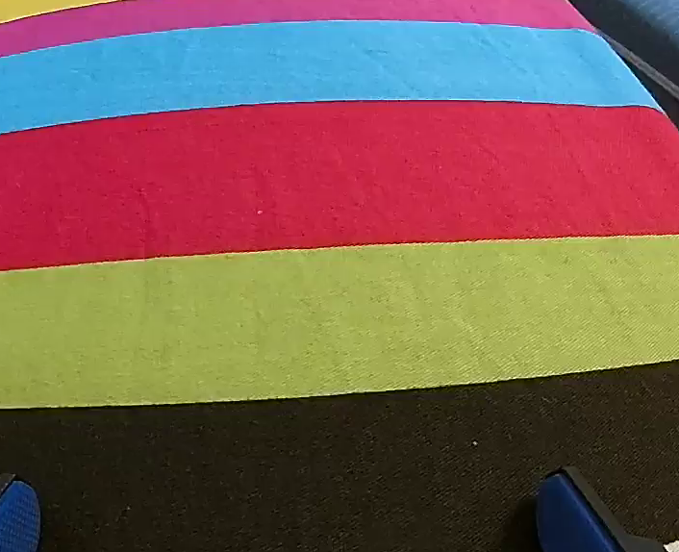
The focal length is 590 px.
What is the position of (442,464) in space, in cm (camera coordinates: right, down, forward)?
(2.2, 3.9, 11.8)

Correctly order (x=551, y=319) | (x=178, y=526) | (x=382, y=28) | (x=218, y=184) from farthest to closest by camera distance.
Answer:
(x=382, y=28)
(x=218, y=184)
(x=551, y=319)
(x=178, y=526)

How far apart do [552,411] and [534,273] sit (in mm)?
41

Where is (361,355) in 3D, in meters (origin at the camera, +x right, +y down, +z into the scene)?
(0.005, 0.018, 0.134)

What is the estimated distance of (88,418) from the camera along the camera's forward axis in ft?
0.392

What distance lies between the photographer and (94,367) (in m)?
0.128

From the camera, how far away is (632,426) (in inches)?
4.94

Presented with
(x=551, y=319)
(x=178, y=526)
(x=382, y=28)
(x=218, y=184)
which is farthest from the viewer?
(x=382, y=28)

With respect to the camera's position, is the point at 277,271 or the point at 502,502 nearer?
the point at 502,502

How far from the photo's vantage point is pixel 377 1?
9.99 inches

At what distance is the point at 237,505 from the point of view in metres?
0.110

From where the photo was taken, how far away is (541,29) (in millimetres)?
250

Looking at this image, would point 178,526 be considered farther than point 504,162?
No

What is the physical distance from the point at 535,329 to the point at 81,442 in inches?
4.31

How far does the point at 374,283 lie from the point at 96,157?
9.9 cm

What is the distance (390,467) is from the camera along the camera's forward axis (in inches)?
4.62

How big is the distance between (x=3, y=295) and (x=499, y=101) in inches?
6.89

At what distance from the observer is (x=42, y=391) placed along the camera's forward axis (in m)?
0.123

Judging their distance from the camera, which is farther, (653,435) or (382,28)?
(382,28)

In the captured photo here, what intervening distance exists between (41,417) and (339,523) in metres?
0.070

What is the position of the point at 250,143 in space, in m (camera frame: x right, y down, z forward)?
(-0.027, -0.041, 0.181)

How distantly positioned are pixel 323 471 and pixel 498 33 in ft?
0.679

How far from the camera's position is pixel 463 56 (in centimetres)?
22.4
